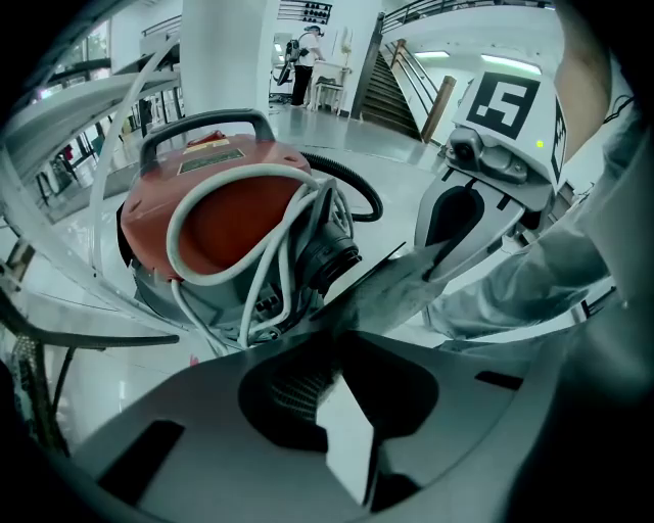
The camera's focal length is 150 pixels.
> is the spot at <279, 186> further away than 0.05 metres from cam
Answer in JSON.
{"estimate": true}
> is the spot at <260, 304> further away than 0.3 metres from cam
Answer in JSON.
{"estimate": false}
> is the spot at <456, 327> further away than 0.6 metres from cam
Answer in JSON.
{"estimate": false}
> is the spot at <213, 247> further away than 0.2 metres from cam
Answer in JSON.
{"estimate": false}
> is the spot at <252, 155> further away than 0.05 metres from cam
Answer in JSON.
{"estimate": true}
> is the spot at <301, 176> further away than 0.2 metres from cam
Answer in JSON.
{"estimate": false}
